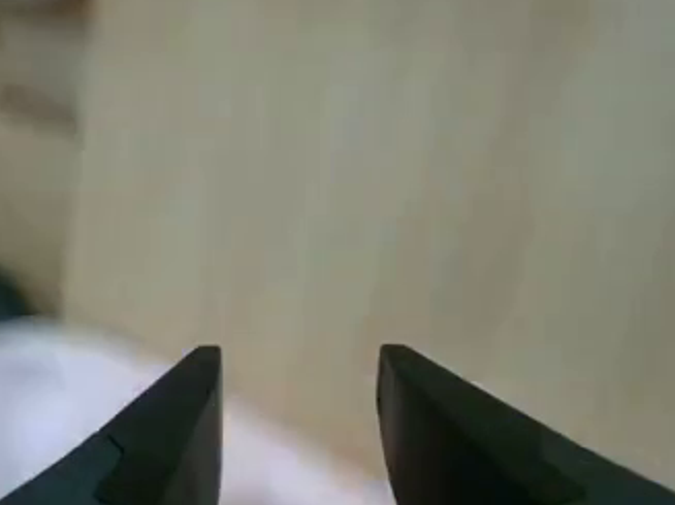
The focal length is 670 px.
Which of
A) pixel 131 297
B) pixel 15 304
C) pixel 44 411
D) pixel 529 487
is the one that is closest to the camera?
pixel 529 487

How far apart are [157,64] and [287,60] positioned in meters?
0.045

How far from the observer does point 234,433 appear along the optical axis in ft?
0.663

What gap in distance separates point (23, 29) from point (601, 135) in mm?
249

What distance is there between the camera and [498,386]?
0.167 metres

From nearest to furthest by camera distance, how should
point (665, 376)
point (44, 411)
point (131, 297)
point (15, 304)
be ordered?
point (665, 376) < point (44, 411) < point (131, 297) < point (15, 304)

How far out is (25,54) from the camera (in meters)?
0.286

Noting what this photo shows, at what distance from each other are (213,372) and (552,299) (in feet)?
0.303

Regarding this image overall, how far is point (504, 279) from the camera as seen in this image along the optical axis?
161mm

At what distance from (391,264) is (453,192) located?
24mm

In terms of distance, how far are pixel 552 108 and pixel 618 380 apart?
6.1cm

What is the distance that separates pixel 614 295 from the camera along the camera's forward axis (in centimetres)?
15.2

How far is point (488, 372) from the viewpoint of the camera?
0.167m

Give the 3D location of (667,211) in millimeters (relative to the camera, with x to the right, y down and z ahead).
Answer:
(66, -8, 145)

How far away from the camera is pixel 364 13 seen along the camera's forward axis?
17.1 centimetres

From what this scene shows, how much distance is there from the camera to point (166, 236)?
0.673 feet

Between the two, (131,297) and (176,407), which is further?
(131,297)

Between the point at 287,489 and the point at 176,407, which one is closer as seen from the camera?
the point at 176,407

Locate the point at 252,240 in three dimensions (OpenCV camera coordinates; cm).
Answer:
(-2.5, -0.4, 19.2)

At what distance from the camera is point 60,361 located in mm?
197

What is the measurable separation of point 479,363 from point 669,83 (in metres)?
0.073

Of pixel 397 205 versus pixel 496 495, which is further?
pixel 397 205

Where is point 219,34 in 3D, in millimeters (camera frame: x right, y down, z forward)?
(-34, -62, 189)
